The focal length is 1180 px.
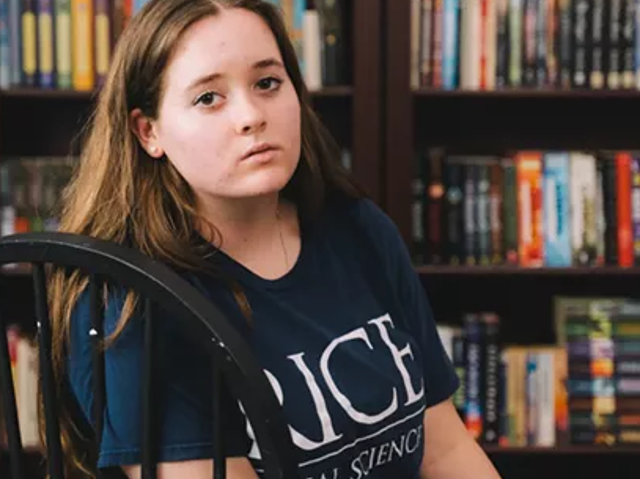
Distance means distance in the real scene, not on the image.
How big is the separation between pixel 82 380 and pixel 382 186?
61.0 inches

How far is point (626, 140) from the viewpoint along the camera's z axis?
284 cm

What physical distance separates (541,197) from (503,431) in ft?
1.70

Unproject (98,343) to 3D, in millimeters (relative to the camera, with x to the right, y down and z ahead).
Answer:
(-170, 80, 900)

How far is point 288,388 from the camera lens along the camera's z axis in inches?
43.4

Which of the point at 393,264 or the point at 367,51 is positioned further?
the point at 367,51

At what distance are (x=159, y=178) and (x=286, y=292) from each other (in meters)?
0.17

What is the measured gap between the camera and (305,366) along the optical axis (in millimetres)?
1121

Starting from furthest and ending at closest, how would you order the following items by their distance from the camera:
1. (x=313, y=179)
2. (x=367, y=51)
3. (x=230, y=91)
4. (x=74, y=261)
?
(x=367, y=51) > (x=313, y=179) > (x=230, y=91) > (x=74, y=261)

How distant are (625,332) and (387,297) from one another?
1438 mm

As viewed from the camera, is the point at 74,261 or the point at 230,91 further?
the point at 230,91

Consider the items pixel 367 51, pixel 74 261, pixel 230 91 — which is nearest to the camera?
pixel 74 261

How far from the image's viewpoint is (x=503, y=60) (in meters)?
2.56

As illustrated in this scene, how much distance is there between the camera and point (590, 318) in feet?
8.55

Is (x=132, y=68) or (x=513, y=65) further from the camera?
(x=513, y=65)

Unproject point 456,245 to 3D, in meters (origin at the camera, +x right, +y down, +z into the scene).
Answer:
(0.30, 0.01, 2.59)

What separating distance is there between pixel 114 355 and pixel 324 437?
232 millimetres

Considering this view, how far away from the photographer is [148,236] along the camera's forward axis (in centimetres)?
111

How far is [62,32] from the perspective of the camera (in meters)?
2.49

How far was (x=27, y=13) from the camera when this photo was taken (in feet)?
8.14

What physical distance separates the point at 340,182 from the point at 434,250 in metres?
1.27

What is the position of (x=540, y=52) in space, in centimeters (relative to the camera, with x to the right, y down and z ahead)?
(47, -40, 256)

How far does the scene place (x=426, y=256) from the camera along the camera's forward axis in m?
2.58
